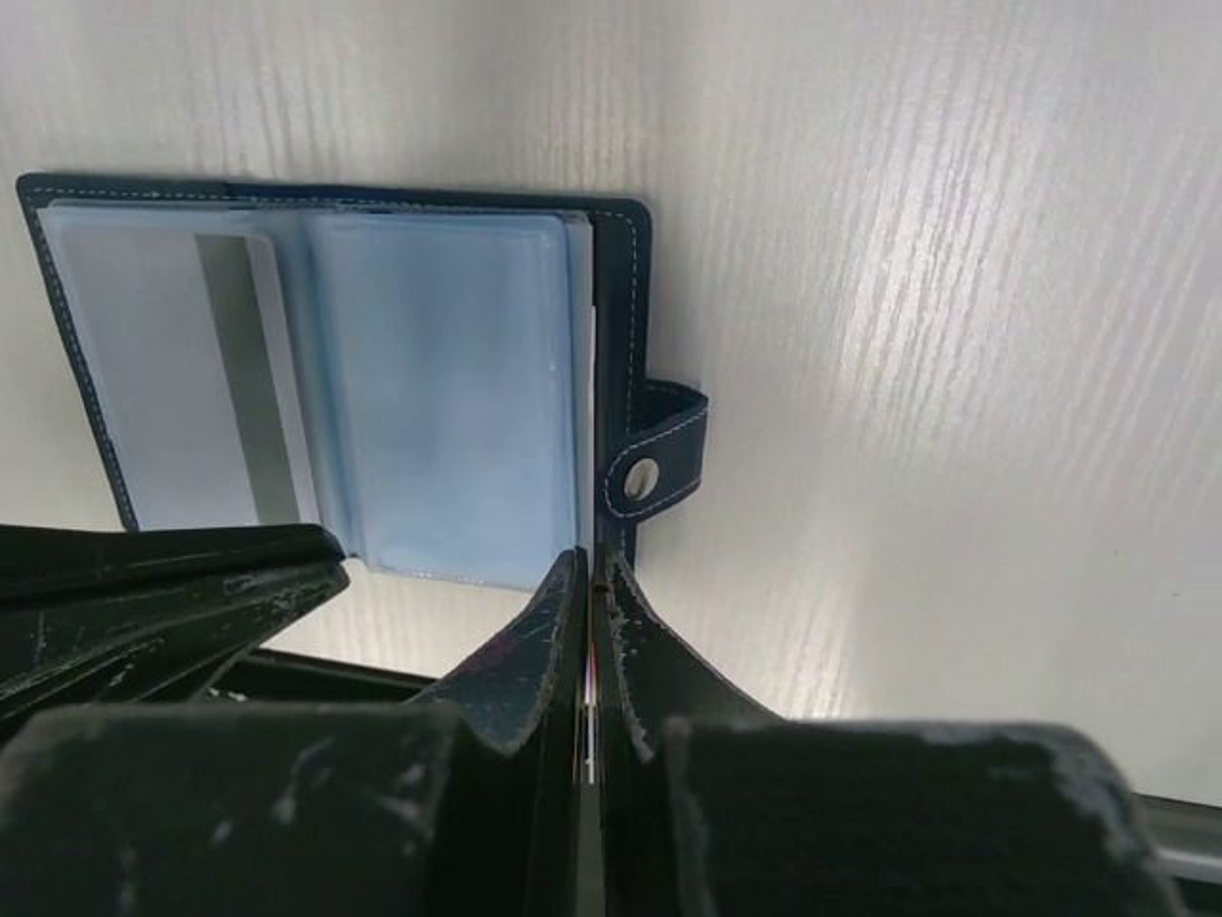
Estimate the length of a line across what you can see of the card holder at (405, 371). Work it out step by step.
True size: about 9.7 cm
Edges: (351, 555), (367, 191)
Apparent size = sqrt((367 - 351)^2 + (555 - 191)^2) = 364 px
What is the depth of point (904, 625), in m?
0.202
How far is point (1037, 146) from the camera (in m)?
0.148
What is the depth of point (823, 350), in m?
0.173
